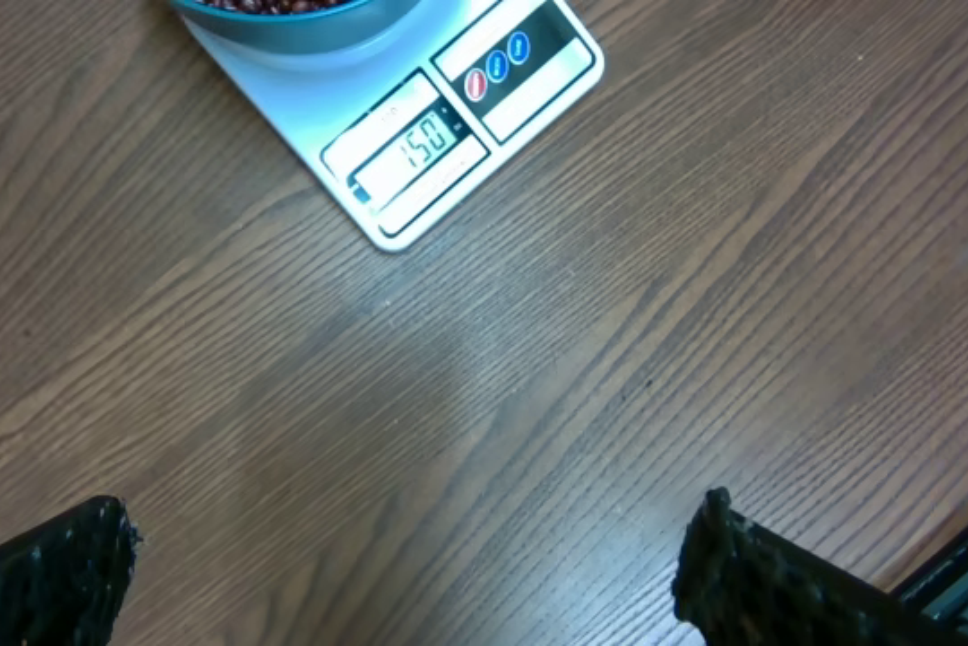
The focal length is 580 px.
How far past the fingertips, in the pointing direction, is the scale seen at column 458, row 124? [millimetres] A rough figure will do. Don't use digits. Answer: Two hundred thirty-five millimetres
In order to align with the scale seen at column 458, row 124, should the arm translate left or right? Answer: Right
